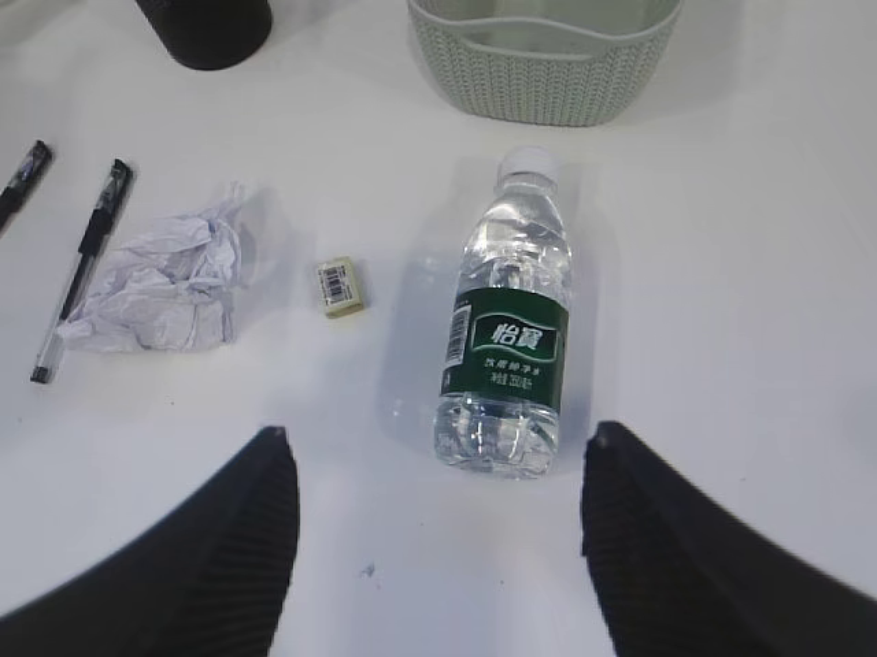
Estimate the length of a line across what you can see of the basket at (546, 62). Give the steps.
Physical size ~ 12.8 cm
Opposite edges: (428, 63), (657, 63)
Size in the image = 657 - 428 = 229 px
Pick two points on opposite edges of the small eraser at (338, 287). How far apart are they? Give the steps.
Physical size ~ 2.1 cm
Opposite edges: (321, 292), (357, 282)
Size in the image = sqrt((357 - 321)**2 + (292 - 282)**2) = 37 px
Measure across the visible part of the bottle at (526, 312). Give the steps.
Physical size ~ 5.8 cm
Opposite edges: (455, 301), (568, 320)
Size in the image = sqrt((568 - 455)**2 + (320 - 301)**2) = 115 px
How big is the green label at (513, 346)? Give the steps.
Physical size ~ 5.6 cm
Opposite edges: (450, 337), (564, 354)
Size in the image = sqrt((564 - 450)**2 + (354 - 337)**2) = 115 px
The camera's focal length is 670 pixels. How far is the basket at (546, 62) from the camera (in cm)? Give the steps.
Distance = focal length * physical size / size in the image = 670 * 12.8 / 229 = 37.4 cm
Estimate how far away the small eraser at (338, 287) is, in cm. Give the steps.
Distance = focal length * physical size / size in the image = 670 * 2.1 / 37 = 38.0 cm
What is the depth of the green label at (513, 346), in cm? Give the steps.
Distance = focal length * physical size / size in the image = 670 * 5.6 / 115 = 32.6 cm
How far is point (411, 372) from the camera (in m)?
0.376
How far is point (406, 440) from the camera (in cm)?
36.2
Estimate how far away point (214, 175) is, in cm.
44.0
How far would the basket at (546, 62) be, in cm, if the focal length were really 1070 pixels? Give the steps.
Distance = focal length * physical size / size in the image = 1070 * 12.8 / 229 = 59.8 cm
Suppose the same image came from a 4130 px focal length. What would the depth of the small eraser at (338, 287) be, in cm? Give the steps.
Distance = focal length * physical size / size in the image = 4130 * 2.1 / 37 = 234.4 cm
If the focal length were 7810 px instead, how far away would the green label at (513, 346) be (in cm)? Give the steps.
Distance = focal length * physical size / size in the image = 7810 * 5.6 / 115 = 380.3 cm
